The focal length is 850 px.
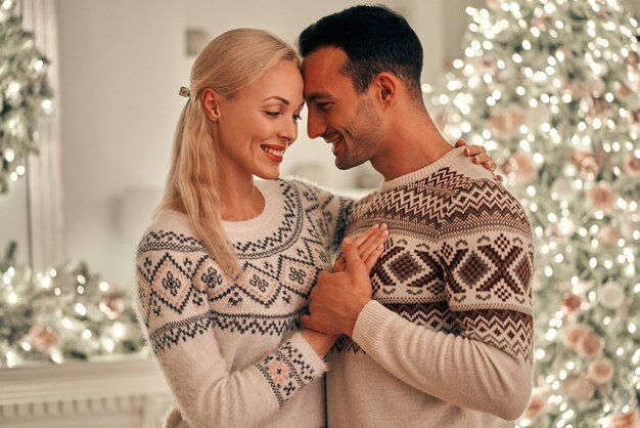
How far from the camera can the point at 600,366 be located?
342cm

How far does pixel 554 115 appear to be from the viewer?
11.1ft

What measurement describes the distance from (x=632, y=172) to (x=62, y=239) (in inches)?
107

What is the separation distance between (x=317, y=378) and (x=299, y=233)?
342 mm

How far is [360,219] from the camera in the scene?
6.60ft

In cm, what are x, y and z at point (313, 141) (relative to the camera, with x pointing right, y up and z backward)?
(-4, 46, -542)

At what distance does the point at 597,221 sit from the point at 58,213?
8.46 feet

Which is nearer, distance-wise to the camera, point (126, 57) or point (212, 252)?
point (212, 252)

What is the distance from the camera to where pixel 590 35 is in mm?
3428

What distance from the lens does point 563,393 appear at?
344cm

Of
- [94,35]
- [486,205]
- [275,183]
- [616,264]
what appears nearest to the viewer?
[486,205]

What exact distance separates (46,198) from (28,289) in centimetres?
84

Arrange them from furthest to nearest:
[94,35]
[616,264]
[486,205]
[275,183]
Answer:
[94,35] > [616,264] > [275,183] > [486,205]

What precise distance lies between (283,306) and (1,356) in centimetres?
204

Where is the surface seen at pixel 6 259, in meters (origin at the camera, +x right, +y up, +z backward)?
(-1.30, -0.19, -3.53)

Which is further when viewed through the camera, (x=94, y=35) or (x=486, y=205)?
(x=94, y=35)

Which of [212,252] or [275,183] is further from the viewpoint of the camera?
[275,183]

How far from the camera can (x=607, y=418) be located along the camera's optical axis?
3.49 metres

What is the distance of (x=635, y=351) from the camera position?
3.44 m

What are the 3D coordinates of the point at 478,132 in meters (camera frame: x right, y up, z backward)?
(0.64, 0.33, -3.44)

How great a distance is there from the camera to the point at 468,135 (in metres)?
3.46

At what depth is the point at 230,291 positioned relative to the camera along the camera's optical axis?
5.88ft

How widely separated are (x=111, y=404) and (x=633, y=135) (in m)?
2.42
